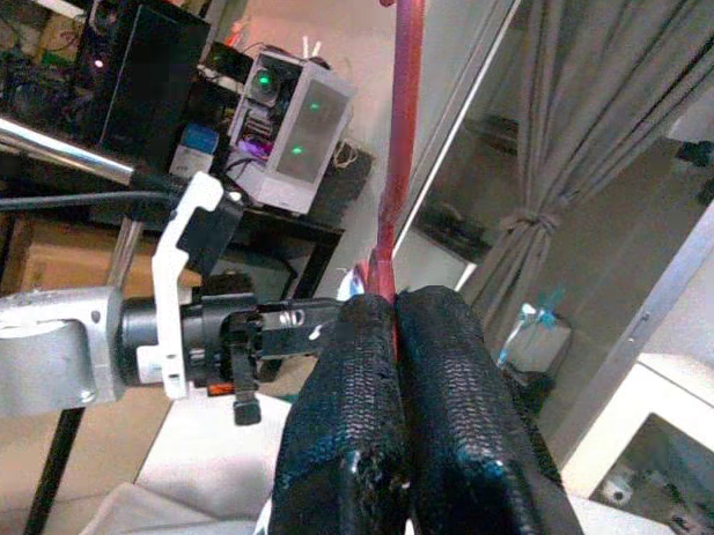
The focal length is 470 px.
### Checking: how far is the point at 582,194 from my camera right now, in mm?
Roughly 1184 millimeters from the viewpoint.

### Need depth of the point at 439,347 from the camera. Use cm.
Looks like 7.2 centimeters.

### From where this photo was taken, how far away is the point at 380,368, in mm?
65 millimeters, roughly.

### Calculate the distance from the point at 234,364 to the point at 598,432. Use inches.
~33.9 inches

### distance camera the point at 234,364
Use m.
I'd estimate 0.235 meters.

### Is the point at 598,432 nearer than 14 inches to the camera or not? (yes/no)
no

